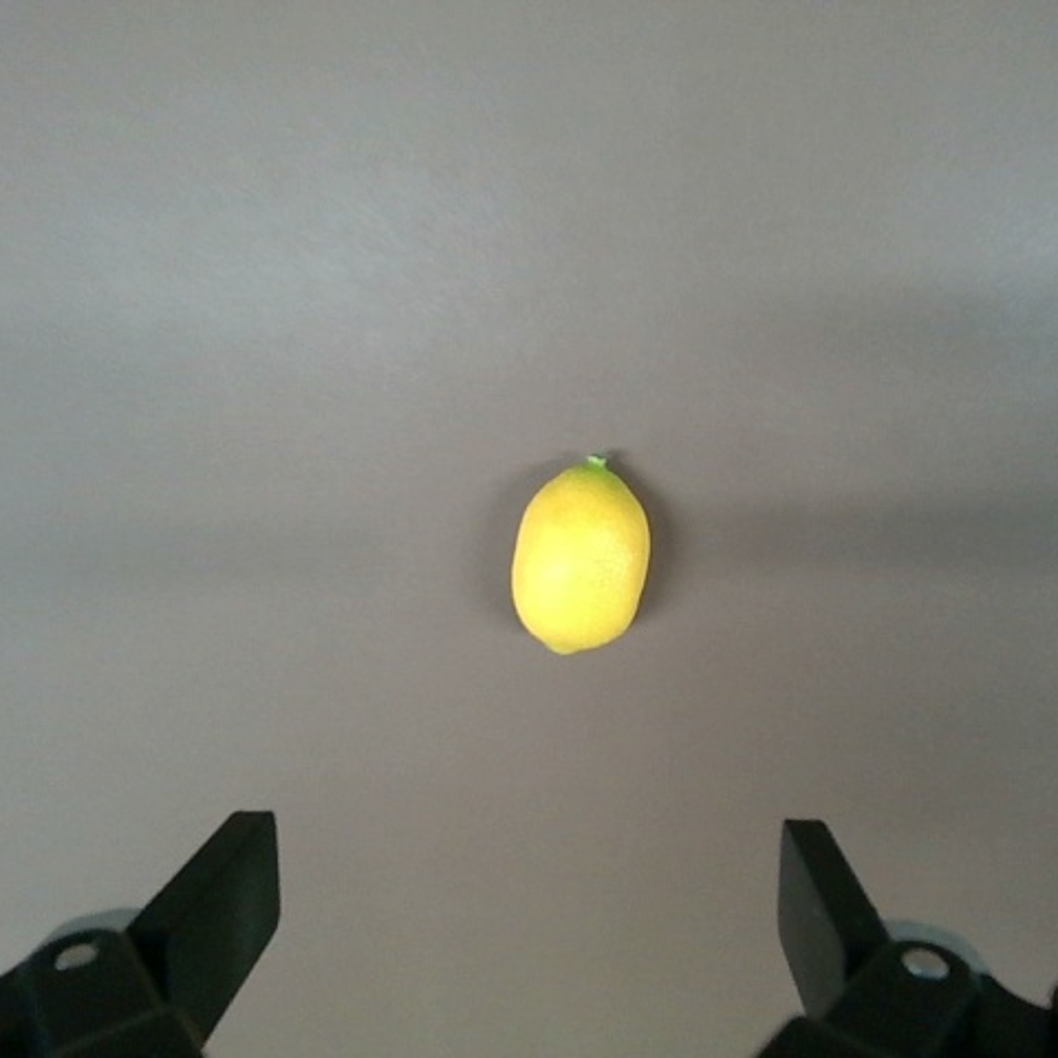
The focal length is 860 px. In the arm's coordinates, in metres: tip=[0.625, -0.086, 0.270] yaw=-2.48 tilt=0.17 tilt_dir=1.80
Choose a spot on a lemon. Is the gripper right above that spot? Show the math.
Lemon: pixel (585, 534)
Where the gripper would land: (596, 558)
Error right in the picture: about -0.006 m
Error up in the picture: about 0.011 m
Picture right, in the arm's axes = (cos(yaw), sin(yaw)) = (cos(-2.48), sin(-2.48)) = (-0.789, -0.614)
Picture up, in the arm's axes = (-sin(yaw), cos(yaw)) = (0.614, -0.789)
Move = error right * picture right + error up * picture up = -0.006 * (-0.789, -0.614) + 0.011 * (0.614, -0.789) = (0.011, -0.005) m
Goal = tip + move = (0.625, -0.086) + (0.011, -0.005) = (0.636, -0.091) m
Distance to move = sqrt(0.011^2 + (-0.005)^2) = 0.012 m
Lined up (within 0.02 m)? 0.012 < 0.02, so yes
